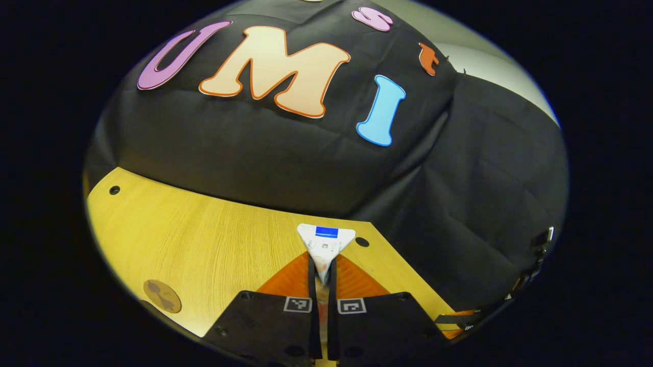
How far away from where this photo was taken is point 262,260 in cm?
30.6

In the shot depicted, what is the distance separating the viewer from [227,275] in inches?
8.83

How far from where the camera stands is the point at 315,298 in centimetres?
7.1

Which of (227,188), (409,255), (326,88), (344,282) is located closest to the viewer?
(344,282)

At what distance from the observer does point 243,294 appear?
6.2 centimetres

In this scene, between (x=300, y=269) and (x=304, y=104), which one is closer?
(x=300, y=269)

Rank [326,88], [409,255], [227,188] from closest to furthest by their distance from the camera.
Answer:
[326,88] → [227,188] → [409,255]

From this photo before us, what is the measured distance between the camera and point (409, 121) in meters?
0.565

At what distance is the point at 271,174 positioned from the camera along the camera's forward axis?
0.468 meters

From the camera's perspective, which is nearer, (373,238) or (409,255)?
(373,238)

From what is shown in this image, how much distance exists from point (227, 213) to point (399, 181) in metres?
0.730

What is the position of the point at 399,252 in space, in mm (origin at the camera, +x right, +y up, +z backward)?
(396, -406, -755)

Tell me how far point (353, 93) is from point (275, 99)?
23.9cm

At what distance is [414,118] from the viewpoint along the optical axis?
56.6cm

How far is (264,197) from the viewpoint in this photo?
50.2 centimetres

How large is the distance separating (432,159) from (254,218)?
2.751ft

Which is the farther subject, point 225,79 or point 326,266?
point 225,79

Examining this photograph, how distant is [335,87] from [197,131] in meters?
0.417

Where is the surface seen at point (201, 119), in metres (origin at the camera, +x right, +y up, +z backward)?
(-0.326, 0.199, -0.296)

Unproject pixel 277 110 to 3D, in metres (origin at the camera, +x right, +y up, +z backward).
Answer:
(-0.129, 0.226, -0.375)

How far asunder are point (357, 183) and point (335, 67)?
485 mm

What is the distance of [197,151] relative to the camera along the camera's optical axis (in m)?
0.338

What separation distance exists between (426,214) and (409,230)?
133 millimetres
